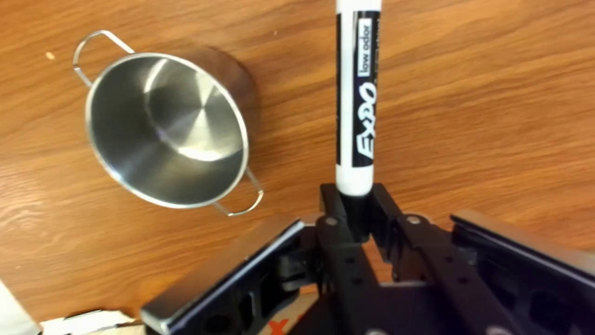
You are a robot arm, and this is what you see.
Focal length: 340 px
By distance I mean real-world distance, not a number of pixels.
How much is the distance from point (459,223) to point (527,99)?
17.0 centimeters
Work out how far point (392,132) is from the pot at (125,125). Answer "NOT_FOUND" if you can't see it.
19.0 centimeters
